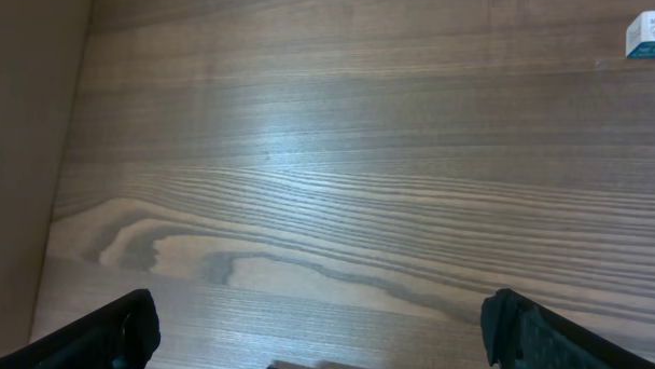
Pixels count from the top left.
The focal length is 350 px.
**Question:** What's the range from the camera to point [481, 269]? No need to be exact. Tell me briefly.
**Answer:** 0.36 meters.

**Question:** What's the range from the camera to point [77, 94]? No need to be exact. Tell me briefly.
**Answer:** 0.58 meters.

**Question:** What's the range from the camera to point [384, 247]? No need to be exact. Tell me briefly.
**Answer:** 0.39 meters.

**Question:** What's the range from the camera to point [230, 84]? No need to be exact. Tell me briefly.
**Answer:** 0.49 meters.

**Question:** What's the range from the camera to point [312, 204]? No need to be exact. Tell me briefly.
**Answer:** 0.43 meters.

**Question:** What's the range from the camera to point [320, 274]? No need to be exact. Tell me briefly.
**Answer:** 0.41 meters.

